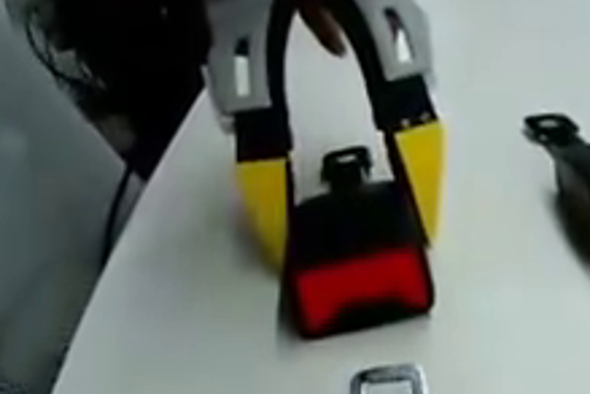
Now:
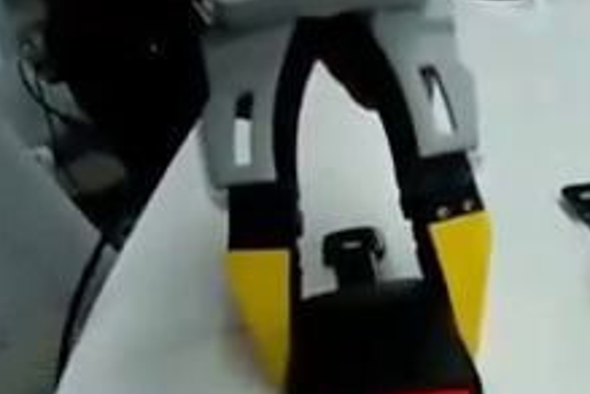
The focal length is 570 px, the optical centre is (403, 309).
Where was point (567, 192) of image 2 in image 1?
[528, 121]
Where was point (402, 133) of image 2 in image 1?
[371, 62]
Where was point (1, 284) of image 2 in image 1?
[46, 204]
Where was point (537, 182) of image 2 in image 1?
[505, 115]
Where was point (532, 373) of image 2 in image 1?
[479, 249]
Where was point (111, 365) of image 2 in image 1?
[142, 262]
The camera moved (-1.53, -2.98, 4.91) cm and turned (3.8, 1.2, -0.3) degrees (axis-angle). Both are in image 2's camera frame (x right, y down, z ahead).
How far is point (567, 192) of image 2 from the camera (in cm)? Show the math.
Same point in image 1: (528, 121)
Lens distortion: too large to triangulate
Estimated depth ≈ 27.6 cm
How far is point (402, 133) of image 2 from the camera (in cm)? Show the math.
Same point in image 1: (371, 62)
Lens distortion: too large to triangulate
Estimated depth ≈ 18.7 cm
